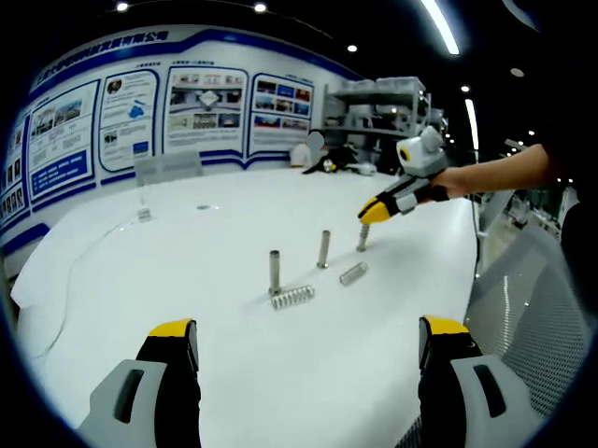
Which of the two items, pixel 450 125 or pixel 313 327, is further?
pixel 450 125

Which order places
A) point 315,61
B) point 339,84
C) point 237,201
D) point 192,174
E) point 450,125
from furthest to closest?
point 450,125 > point 339,84 > point 315,61 > point 192,174 > point 237,201

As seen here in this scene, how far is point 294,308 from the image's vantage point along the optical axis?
0.216 m

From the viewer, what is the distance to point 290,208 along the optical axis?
1.751ft

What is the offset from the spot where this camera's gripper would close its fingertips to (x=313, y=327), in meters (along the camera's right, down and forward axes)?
(0.005, 0.046, 0.076)

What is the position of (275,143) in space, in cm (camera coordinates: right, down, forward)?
(-39.3, -111.5, 239.6)

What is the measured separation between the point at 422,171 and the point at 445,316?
219 mm

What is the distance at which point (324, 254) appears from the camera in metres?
0.287

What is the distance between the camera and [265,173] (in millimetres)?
1090

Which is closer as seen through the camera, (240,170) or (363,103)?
(240,170)

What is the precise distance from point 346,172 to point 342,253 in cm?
117.7

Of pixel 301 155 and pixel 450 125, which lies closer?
pixel 301 155

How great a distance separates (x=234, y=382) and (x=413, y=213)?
2.224ft

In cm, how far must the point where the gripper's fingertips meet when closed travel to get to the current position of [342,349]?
8.5

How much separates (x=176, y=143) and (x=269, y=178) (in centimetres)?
150.8

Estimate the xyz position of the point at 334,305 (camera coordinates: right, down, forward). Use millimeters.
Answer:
(36, 93, 224)

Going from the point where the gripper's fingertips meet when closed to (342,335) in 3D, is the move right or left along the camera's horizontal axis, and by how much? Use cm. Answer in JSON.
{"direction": "right", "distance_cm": 3.5}

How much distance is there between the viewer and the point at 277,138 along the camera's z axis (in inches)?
94.03

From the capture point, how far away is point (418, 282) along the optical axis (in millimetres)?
267

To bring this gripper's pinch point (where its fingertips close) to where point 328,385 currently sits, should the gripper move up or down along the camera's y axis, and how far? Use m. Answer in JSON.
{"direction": "down", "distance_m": 0.076}

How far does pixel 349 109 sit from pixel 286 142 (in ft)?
4.641

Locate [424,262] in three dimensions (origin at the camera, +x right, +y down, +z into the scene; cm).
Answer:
(22.6, 6.4, 32.2)

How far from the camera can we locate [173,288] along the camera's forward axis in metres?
0.213

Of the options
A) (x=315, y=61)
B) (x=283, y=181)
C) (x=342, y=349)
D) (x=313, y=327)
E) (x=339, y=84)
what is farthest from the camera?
(x=339, y=84)

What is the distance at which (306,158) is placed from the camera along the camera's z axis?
7.687 ft

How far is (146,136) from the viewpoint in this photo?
135.3 centimetres

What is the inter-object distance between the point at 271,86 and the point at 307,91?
60.2cm
